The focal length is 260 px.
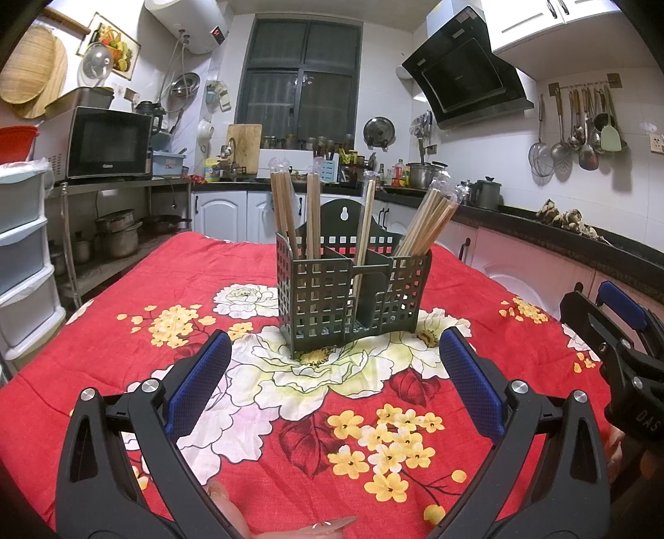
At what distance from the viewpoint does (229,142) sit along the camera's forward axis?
68.52 inches

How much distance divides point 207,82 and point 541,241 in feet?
7.923

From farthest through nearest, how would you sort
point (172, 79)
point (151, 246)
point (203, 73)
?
1. point (203, 73)
2. point (172, 79)
3. point (151, 246)

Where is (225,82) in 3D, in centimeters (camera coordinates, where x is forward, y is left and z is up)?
(181.6, 100.1, 171.4)

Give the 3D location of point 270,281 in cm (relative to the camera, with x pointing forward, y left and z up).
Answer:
(43.5, 10.6, -3.0)

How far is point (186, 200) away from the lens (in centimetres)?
155.9

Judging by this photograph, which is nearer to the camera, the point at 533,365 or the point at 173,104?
the point at 533,365

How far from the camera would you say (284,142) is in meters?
2.134

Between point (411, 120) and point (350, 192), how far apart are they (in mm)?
1123

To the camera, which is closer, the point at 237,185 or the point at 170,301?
the point at 170,301

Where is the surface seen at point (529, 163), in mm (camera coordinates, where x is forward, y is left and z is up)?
(885, -952, 485)

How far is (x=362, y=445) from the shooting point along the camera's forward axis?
155 mm

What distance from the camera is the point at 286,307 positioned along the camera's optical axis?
0.270 m

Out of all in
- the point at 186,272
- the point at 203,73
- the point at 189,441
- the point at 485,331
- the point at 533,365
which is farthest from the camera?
the point at 203,73

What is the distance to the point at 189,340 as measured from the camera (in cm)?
25.5

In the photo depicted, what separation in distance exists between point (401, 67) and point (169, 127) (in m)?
2.194

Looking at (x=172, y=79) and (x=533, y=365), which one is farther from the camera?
(x=172, y=79)

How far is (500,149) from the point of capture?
107.5 centimetres

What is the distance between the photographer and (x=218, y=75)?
69.21 inches

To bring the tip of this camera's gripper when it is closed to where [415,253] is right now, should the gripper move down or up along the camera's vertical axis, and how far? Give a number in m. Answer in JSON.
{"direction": "up", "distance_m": 0.048}

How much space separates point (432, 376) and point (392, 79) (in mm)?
2666

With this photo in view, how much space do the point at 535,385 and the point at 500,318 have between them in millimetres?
156

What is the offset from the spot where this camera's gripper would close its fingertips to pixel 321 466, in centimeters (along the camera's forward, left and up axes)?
(0.5, 0.7, -10.4)

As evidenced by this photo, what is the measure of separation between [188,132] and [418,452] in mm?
2304

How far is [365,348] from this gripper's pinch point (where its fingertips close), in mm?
163

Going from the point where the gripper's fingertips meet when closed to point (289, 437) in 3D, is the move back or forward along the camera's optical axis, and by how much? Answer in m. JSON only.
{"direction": "forward", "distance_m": 0.027}

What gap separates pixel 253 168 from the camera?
6.858 feet
